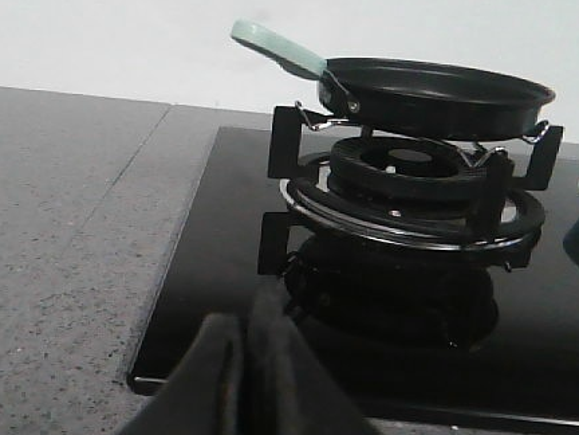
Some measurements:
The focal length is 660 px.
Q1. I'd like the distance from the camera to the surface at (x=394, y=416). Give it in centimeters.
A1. 26.1

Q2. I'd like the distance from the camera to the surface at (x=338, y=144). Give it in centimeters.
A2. 46.5

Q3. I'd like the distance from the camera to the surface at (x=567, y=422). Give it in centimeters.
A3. 26.3

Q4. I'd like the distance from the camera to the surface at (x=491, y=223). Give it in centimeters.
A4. 39.9

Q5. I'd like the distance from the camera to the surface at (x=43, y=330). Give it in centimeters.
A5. 28.5

